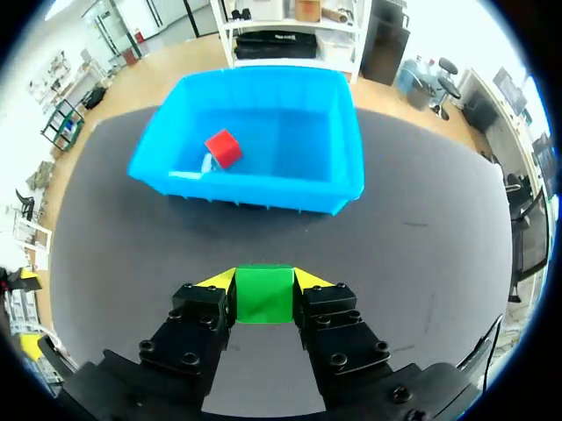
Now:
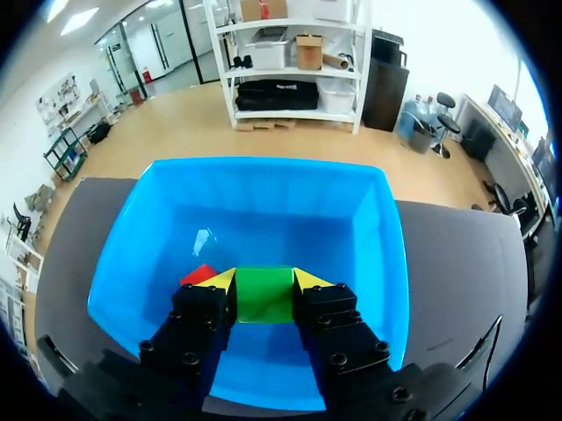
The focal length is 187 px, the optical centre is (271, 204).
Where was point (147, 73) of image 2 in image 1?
[139, 34]
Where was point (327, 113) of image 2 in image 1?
[325, 62]
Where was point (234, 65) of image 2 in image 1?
[232, 17]
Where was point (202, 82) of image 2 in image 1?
[198, 35]
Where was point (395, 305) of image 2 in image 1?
[349, 137]
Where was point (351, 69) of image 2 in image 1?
[350, 24]
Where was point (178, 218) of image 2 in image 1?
[198, 119]
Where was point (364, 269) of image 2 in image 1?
[334, 137]
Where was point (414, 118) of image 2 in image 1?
[414, 76]
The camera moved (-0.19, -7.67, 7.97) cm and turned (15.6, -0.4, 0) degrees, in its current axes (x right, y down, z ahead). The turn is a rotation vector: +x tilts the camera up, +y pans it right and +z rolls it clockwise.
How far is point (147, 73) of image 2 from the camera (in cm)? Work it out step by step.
Match in image 1: (139, 34)
Lens distortion: too large to triangulate
Depth by eye ~ 235.4 cm
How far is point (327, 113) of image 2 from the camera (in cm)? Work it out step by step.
Match in image 1: (325, 62)
Lens distortion: too large to triangulate
Depth by eye ~ 138.9 cm
